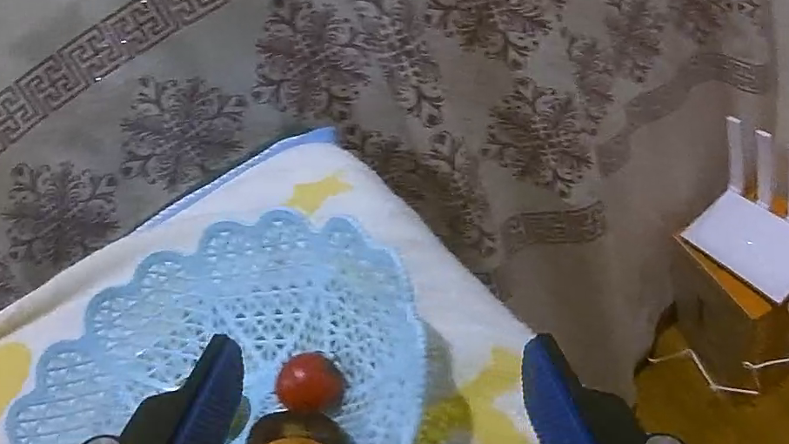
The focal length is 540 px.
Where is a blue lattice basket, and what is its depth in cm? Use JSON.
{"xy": [284, 285], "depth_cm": 25.5}
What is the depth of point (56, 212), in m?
0.481
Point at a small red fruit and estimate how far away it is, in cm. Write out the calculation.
Location: (308, 379)
Opposite edges: (276, 382), (344, 382)
Size in pixels = 344 - 276 = 68 px
Real size ~ 2.8 cm
Distance = focal length * real size / size in pixels = 540 * 2.8 / 68 = 22.2 cm
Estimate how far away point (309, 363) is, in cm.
20.9
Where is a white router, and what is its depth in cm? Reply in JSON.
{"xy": [758, 245], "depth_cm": 67.6}
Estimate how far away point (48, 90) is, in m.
0.435
